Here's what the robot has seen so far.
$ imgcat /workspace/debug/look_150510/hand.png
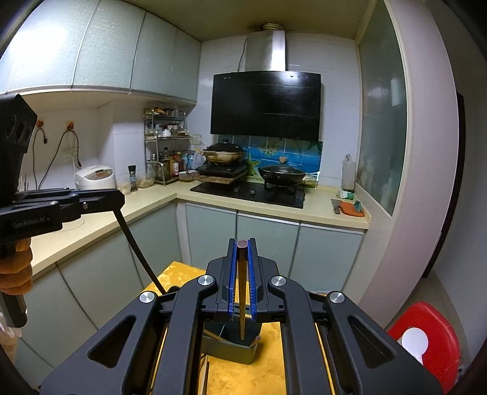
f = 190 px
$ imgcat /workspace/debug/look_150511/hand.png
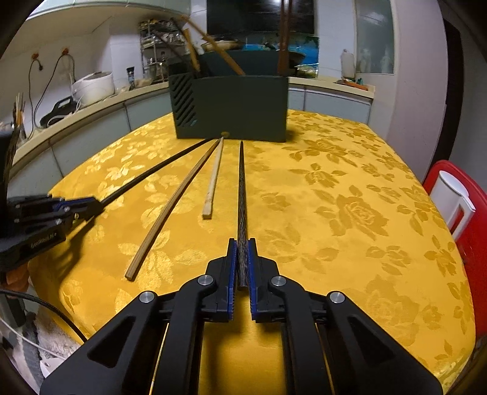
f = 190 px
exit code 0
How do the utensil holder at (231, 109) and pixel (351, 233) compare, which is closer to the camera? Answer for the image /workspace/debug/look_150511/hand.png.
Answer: Pixel (351, 233).
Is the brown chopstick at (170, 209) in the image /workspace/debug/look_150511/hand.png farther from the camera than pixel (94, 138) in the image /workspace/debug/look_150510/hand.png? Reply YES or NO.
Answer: NO.
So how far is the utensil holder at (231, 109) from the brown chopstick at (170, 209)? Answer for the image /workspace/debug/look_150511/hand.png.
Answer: 200 mm.
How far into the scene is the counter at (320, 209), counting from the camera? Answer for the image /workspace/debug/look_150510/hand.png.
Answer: 1005 mm.
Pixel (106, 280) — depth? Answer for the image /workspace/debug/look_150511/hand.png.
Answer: 109 mm.
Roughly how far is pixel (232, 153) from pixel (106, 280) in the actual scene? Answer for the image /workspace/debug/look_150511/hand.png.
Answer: 229 mm.
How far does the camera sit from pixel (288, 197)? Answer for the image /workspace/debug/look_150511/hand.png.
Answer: 188 mm.
